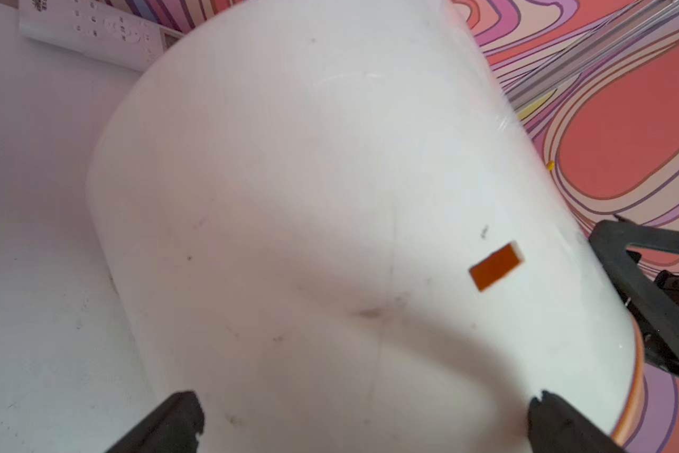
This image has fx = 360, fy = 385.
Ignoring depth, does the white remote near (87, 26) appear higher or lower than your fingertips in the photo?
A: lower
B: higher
B
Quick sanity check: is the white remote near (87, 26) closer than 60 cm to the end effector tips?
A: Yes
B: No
A
